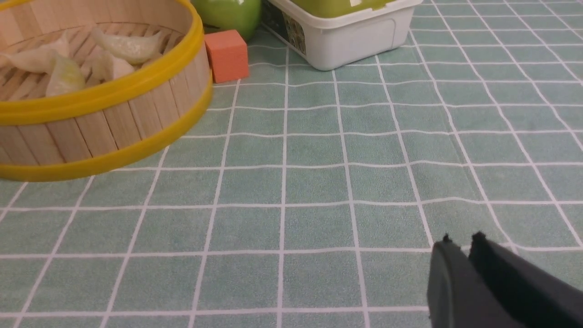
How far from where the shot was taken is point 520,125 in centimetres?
35.0

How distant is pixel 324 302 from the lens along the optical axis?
235 mm

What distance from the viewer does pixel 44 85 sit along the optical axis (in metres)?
0.358

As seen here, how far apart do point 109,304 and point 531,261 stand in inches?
9.85

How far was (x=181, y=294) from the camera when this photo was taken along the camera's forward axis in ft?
0.789

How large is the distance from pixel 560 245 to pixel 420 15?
35.1 centimetres

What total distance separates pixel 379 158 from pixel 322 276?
0.116 m

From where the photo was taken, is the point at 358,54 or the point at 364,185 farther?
the point at 358,54

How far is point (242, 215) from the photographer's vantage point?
0.931 ft

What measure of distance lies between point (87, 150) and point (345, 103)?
8.53 inches

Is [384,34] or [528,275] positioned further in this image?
[384,34]

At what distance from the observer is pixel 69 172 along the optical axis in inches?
12.10

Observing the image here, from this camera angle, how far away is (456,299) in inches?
3.35

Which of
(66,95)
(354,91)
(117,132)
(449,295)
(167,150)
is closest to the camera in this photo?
(449,295)

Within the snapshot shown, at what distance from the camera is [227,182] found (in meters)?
0.307

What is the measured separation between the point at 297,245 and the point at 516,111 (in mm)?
238

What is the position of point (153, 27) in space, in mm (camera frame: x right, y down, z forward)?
(-155, -152, 439)

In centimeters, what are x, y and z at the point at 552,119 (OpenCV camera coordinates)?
(21.6, -4.5, 35.5)

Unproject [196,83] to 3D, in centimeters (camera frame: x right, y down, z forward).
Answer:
(-8.7, -7.4, 35.0)

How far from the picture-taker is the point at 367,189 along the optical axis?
299 millimetres

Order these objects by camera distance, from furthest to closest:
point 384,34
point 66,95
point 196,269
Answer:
point 384,34
point 66,95
point 196,269

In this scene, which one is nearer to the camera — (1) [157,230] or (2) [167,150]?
(1) [157,230]

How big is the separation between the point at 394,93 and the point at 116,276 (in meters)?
0.278
